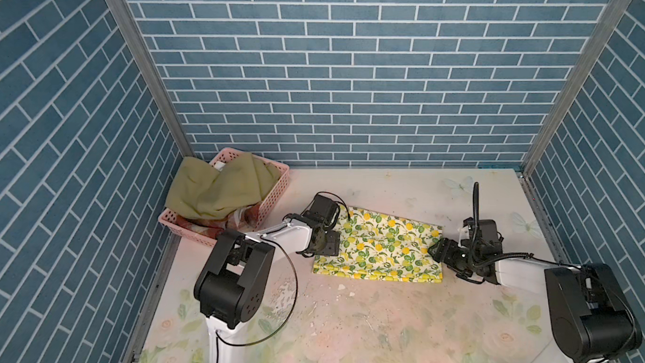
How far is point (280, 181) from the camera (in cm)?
111.1
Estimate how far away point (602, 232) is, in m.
0.913
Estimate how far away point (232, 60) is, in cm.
96.4
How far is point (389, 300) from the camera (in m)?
0.930
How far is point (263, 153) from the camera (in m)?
1.241
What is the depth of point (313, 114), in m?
1.108
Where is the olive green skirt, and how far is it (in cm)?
(196, 189), 108.8 cm
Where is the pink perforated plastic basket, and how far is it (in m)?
(166, 218), 1.022 m
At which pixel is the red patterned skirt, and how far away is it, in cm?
(243, 219), 94.6 cm
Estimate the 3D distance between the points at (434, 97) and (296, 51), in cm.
43.1
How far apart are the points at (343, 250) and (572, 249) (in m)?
0.685
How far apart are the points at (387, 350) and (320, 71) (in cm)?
76.9
